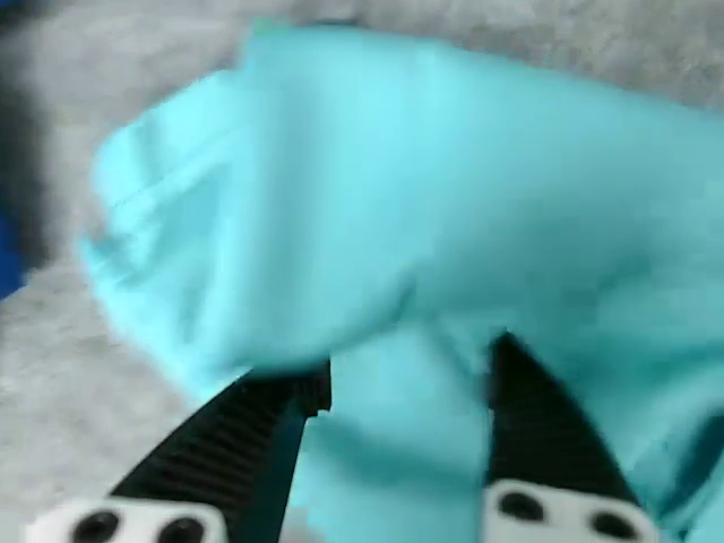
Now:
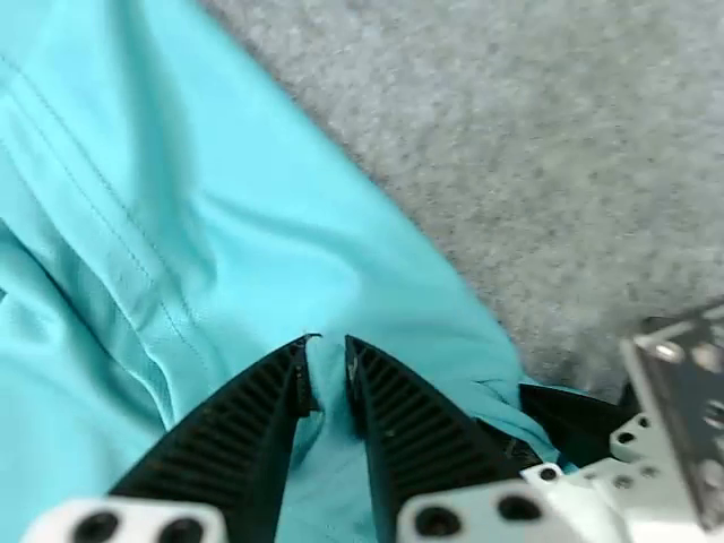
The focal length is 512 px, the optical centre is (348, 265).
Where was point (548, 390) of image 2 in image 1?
out of view
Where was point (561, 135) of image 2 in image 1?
out of view
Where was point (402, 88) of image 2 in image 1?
out of view
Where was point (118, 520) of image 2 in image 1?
on the gripper
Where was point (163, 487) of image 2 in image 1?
on the gripper
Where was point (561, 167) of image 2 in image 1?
out of view
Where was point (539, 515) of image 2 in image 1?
on the gripper
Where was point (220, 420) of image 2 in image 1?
on the gripper
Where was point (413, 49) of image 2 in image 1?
out of view
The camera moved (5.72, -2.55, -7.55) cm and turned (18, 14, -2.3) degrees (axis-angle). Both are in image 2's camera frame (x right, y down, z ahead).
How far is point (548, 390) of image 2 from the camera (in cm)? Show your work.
Match in image 1: out of view, so can't triangulate
Depth: about 19.7 cm
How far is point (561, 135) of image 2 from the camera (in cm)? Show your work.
Match in image 1: out of view, so can't triangulate
Depth: about 21.1 cm
